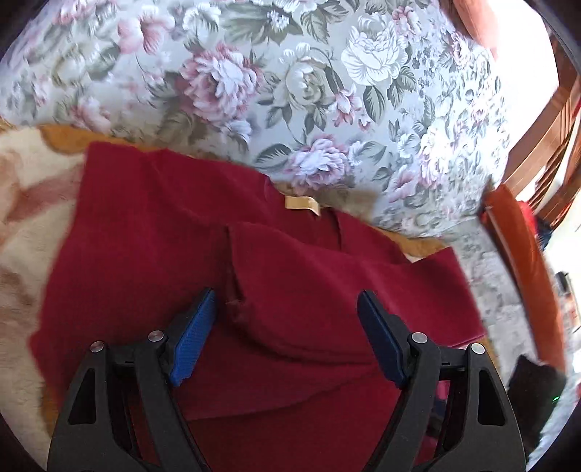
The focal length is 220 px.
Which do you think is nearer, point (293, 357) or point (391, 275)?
point (293, 357)

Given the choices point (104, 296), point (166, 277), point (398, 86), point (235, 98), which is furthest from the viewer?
point (398, 86)

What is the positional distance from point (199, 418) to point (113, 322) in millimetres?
58

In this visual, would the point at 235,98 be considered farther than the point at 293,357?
Yes

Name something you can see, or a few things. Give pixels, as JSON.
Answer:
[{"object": "wooden armrest", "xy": [516, 260]}]

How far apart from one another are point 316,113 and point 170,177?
0.171m

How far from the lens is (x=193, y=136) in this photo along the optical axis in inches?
7.81

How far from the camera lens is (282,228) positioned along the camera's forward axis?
0.212 metres

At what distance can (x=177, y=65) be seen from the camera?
5.81 inches

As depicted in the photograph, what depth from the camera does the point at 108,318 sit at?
7.4 cm

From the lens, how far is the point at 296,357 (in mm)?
112

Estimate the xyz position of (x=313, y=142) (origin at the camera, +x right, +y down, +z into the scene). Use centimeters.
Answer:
(3.0, -11.2, 24.5)

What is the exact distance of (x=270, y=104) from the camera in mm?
203

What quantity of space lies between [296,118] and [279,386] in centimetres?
24.2

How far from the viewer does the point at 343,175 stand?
11.15 inches

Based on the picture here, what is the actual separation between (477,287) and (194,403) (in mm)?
535

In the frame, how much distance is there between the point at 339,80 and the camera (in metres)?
0.214

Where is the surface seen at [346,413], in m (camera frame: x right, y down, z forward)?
(0.037, 0.112, 0.107)
